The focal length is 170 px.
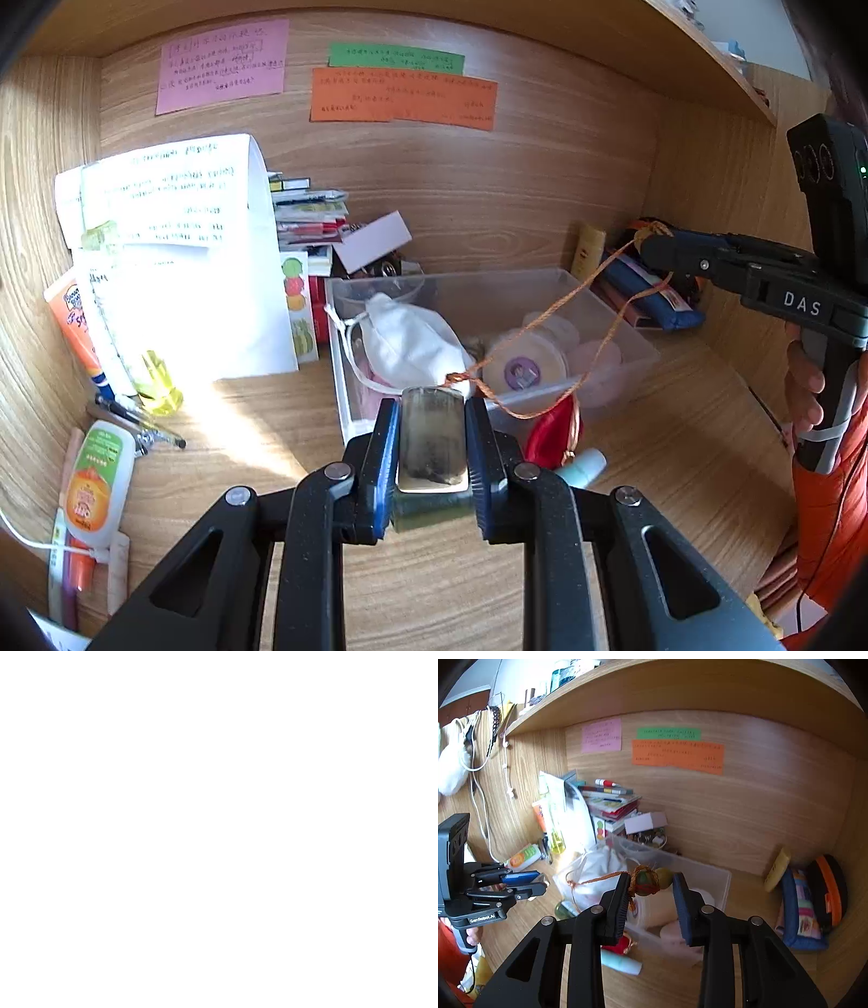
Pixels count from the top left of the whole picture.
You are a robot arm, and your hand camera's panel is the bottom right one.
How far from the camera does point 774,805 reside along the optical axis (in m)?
0.260

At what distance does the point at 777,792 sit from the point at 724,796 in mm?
116

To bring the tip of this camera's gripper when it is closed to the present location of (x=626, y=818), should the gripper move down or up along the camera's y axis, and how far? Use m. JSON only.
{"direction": "up", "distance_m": 0.079}

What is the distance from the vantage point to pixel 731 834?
0.337 metres

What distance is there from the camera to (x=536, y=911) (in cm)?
25.0

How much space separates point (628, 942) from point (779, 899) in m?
0.325

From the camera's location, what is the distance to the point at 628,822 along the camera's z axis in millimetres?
365

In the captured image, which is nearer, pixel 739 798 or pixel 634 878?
pixel 634 878

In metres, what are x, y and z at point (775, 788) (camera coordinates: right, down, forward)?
(0.241, -0.094, 0.245)

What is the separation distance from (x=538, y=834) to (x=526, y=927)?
31.7 cm

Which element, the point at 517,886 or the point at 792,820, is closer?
the point at 517,886

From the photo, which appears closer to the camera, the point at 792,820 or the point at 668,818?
the point at 792,820

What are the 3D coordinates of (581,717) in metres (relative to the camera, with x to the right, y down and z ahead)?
(-0.167, -0.291, 0.301)

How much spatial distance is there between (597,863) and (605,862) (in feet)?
0.043

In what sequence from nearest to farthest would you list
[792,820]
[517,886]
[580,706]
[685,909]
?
1. [685,909]
2. [517,886]
3. [580,706]
4. [792,820]

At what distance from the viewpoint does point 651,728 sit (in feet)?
1.007

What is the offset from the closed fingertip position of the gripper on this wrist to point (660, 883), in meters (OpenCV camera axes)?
(0.006, -0.002, -0.009)

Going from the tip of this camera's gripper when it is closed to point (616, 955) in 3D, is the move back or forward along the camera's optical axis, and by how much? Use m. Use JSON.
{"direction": "forward", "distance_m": 0.061}

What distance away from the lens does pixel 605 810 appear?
32.5cm

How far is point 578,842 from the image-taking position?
1.322ft

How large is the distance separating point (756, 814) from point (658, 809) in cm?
22.7

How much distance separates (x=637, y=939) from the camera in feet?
0.638

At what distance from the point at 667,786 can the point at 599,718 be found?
0.872 ft

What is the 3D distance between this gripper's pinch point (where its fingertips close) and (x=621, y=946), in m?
0.128

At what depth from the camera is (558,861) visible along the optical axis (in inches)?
15.36

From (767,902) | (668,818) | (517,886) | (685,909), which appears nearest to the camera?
(685,909)

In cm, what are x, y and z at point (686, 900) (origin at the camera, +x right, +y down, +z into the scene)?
(1.9, 3.4, 8.4)
